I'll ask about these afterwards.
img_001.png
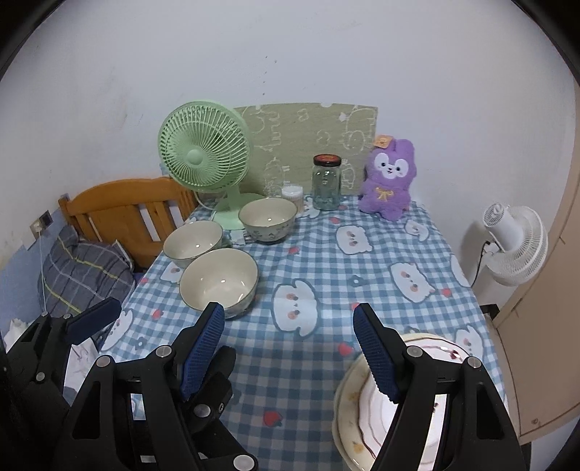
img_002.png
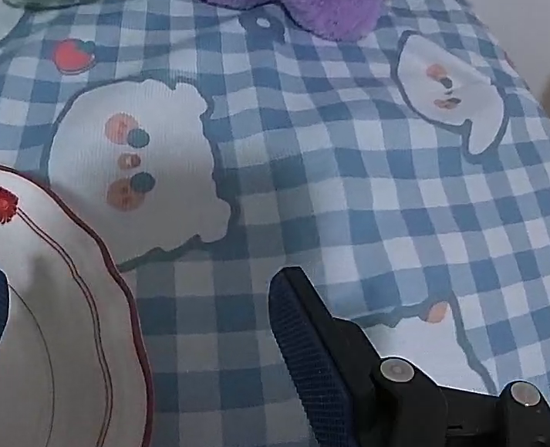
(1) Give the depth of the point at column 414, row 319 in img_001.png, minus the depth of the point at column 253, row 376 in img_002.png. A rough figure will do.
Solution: 0.15 m.
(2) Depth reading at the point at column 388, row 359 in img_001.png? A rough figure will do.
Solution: 0.07 m.
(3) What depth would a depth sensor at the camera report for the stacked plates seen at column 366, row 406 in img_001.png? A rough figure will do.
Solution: 0.19 m.
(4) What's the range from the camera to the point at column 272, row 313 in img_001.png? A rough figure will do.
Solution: 0.35 m.
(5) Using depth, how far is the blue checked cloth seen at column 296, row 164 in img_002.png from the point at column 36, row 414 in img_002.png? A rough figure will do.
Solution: 0.15 m.
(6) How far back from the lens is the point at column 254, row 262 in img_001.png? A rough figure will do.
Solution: 0.34 m.
